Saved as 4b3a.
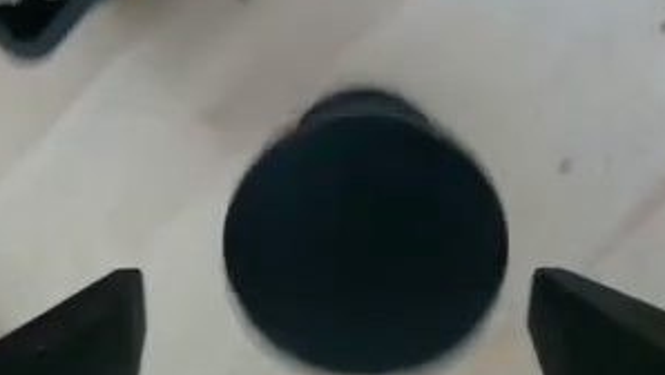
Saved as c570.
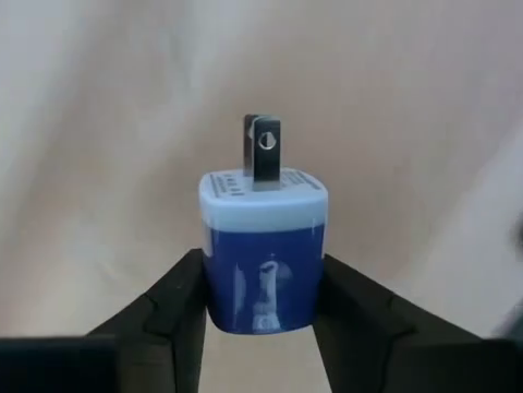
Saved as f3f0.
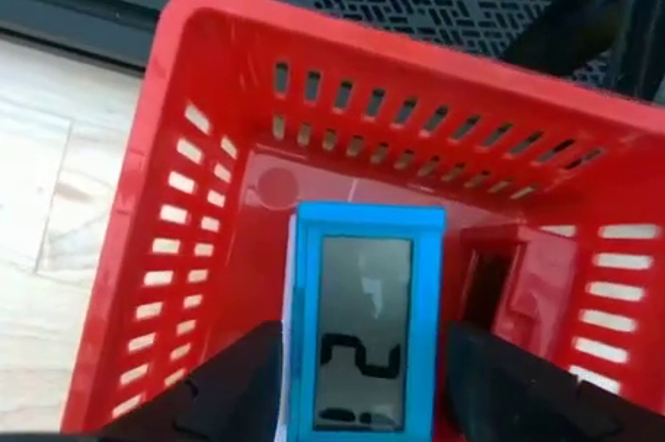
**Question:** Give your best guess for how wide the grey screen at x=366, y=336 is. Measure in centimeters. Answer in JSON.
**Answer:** {"answer_cm": 1.9}

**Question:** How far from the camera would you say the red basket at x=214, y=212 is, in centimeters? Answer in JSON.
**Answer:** {"answer_cm": 13.0}

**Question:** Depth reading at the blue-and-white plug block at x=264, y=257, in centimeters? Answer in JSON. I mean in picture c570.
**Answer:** {"answer_cm": 8.0}

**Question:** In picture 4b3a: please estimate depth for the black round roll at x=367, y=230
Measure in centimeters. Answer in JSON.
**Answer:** {"answer_cm": 10.7}

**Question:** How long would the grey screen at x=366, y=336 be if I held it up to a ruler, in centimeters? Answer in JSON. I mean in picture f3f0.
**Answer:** {"answer_cm": 4.2}

